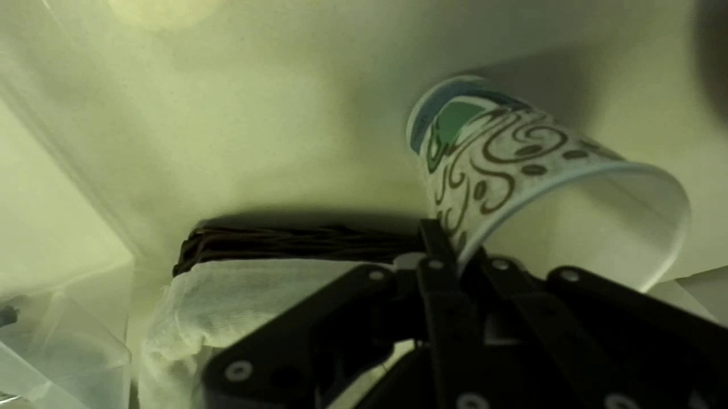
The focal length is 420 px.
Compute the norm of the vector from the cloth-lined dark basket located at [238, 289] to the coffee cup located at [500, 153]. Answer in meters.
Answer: Approximately 0.132 metres
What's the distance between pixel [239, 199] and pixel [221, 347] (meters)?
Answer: Approximately 0.090 metres
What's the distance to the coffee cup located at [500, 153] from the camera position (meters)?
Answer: Approximately 0.150 metres
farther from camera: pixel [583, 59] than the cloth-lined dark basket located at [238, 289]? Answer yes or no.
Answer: Yes
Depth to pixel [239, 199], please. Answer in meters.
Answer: Approximately 0.245 metres
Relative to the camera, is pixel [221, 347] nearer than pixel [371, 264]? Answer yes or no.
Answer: No
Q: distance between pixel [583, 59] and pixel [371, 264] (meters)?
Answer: Approximately 0.186 metres
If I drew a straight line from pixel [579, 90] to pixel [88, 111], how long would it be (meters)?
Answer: Approximately 0.260 metres
